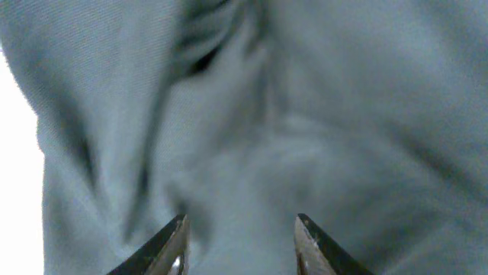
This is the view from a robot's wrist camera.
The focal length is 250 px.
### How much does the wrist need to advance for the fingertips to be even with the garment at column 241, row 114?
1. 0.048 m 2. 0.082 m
2

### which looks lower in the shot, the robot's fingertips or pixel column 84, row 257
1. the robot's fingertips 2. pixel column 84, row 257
2

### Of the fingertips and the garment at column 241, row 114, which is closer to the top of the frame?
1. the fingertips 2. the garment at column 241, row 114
2

